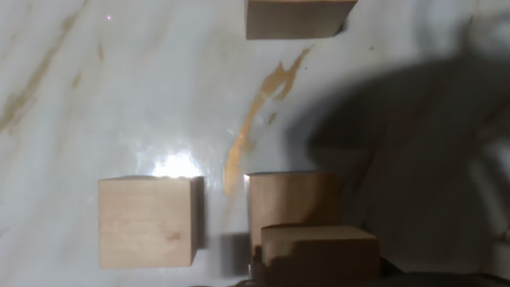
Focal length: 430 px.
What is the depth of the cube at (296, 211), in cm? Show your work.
Actual span ≈ 4.9 cm
Edge pixels: (248, 214), (338, 210)
Span in the image = √((338 - 248)² + (214 - 210)²) = 90 px
Depth = focal length × actual span / span in the image = 430 × 4.9 / 90 = 23.4 cm
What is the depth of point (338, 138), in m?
0.288
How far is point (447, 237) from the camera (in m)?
0.290
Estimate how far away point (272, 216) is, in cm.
23.2
